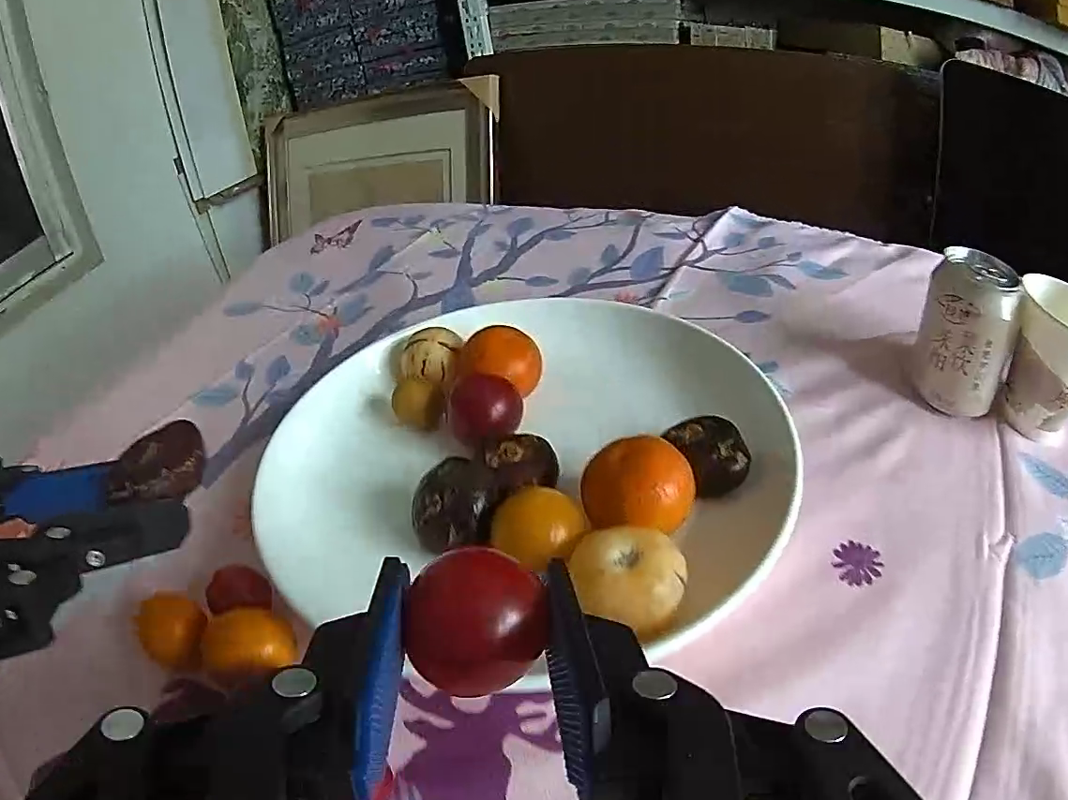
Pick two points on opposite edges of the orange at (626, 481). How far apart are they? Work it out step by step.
Physical size ~ 4.5 cm
Edge pixels: (582, 478), (695, 487)
Apparent size = sqrt((695 - 582)**2 + (487 - 478)**2) = 113 px
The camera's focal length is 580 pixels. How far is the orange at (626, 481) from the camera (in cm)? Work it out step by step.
Depth = focal length * physical size / apparent size = 580 * 4.5 / 113 = 23.1 cm
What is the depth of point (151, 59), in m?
0.978
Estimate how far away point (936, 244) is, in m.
0.705
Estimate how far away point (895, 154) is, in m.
0.715
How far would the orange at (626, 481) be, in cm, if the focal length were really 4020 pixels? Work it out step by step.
Depth = focal length * physical size / apparent size = 4020 * 4.5 / 113 = 160.1 cm
